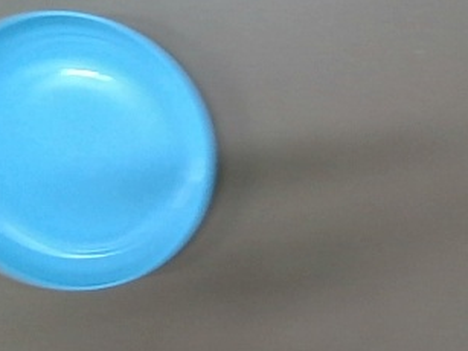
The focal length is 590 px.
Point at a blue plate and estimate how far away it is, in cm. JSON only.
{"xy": [64, 141], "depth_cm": 42.6}
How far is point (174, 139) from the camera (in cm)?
42.9
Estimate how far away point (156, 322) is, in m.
0.474
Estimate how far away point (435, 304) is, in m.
0.495
